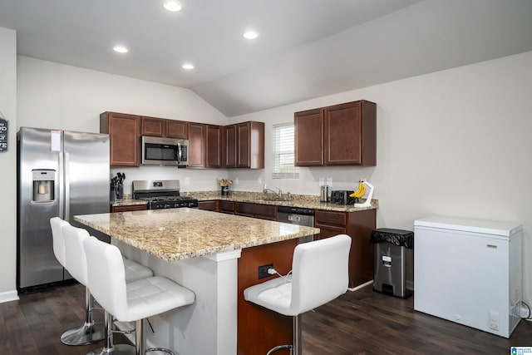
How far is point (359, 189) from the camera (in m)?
4.070
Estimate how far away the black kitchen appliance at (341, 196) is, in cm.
426.2
